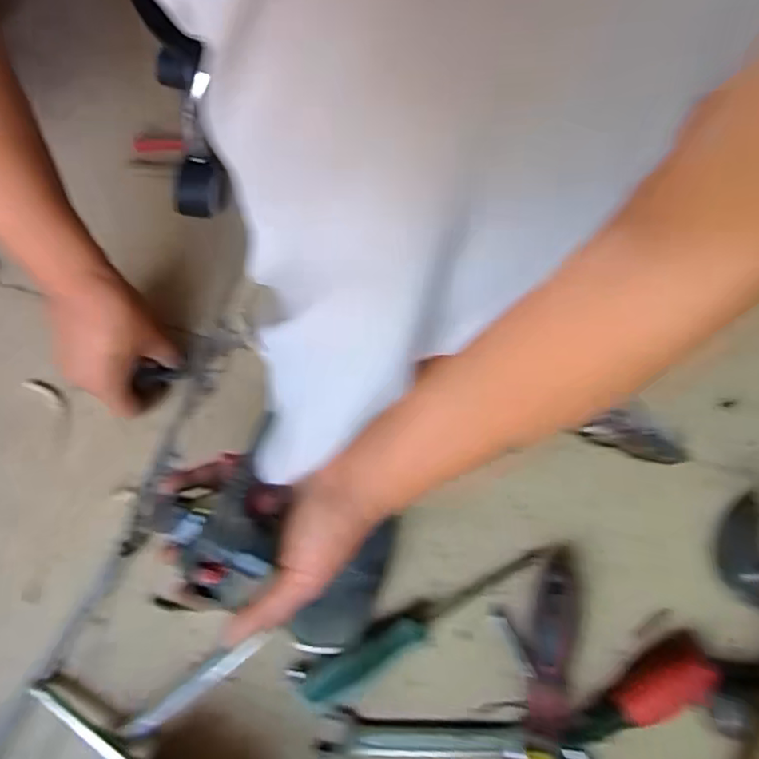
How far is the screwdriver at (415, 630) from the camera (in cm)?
38.7
